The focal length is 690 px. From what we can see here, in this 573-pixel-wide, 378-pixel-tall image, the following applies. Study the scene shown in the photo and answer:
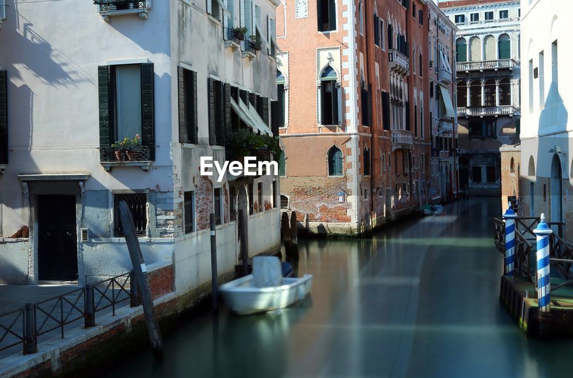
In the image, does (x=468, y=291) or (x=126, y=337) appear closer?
(x=126, y=337)

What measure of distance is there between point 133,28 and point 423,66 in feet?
82.8

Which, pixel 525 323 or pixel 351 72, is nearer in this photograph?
pixel 525 323

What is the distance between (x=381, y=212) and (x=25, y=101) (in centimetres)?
1646

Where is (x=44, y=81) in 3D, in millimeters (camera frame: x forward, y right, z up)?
(11647, -4101, 1815)

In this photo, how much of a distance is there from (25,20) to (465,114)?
33.5 metres

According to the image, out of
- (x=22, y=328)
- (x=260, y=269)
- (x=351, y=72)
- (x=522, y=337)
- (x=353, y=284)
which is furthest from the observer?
(x=351, y=72)

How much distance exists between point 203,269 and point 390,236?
1223cm

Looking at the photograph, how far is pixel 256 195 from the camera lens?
16595 millimetres

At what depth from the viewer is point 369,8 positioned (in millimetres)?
24554

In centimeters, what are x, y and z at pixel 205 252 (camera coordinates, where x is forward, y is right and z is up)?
(1280, -151, -117)

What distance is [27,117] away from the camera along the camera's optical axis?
11728mm

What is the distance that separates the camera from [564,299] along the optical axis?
10.8 m

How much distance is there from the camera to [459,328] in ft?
37.7

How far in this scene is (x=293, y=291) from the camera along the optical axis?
12923mm

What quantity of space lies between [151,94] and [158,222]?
81.6 inches

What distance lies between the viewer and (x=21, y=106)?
11.8 m

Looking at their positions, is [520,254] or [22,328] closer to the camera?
[22,328]

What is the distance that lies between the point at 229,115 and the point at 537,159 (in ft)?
24.0

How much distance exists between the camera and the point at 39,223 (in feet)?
39.0

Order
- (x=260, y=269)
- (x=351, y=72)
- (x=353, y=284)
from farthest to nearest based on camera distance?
(x=351, y=72), (x=353, y=284), (x=260, y=269)

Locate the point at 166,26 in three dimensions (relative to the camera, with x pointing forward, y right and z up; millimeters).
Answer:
(11092, -1953, 2642)

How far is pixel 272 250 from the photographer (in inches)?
706
